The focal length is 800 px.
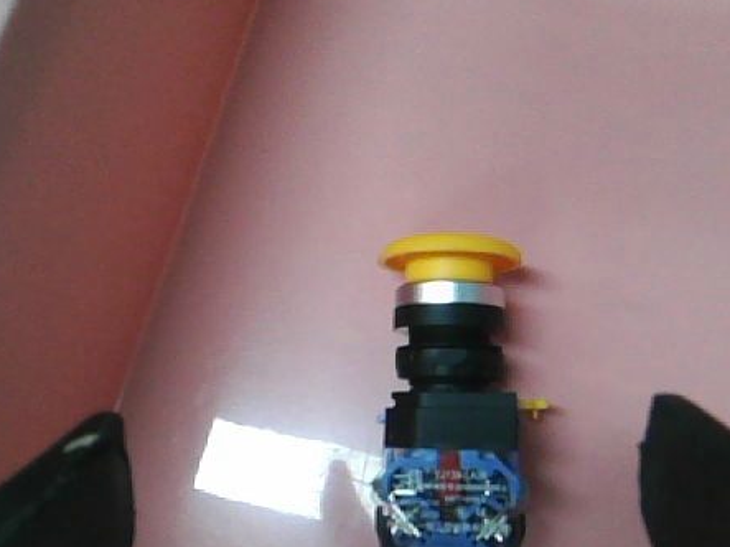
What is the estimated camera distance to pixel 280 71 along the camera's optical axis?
9.80 inches

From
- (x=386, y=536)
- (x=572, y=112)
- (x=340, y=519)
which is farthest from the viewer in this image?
(x=572, y=112)

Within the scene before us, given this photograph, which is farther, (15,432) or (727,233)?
(727,233)

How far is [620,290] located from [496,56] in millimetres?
81

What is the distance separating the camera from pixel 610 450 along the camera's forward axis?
0.21 m

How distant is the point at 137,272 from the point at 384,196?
0.237 feet

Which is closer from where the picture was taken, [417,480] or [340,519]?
[417,480]

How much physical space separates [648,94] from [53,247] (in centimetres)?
16.9

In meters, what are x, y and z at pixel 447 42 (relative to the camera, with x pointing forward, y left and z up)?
(0.247, -0.025, 0.072)

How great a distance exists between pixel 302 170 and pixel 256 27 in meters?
0.05

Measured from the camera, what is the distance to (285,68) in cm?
24.9

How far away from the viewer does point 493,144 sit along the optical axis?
0.774ft

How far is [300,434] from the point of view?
0.22 metres

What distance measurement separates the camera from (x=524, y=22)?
246 mm

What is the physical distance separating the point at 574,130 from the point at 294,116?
0.08m

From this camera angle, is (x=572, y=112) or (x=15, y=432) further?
(x=572, y=112)

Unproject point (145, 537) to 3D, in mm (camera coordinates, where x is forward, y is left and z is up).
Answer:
(213, 56, -68)

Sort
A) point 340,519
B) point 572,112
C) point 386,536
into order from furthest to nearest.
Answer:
1. point 572,112
2. point 340,519
3. point 386,536

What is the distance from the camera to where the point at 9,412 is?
7.20 inches

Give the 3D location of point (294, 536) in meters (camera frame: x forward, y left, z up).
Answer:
(0.210, 0.018, -0.067)

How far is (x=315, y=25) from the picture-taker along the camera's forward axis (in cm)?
25.2

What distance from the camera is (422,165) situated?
0.24 meters

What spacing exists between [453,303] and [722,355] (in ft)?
0.26
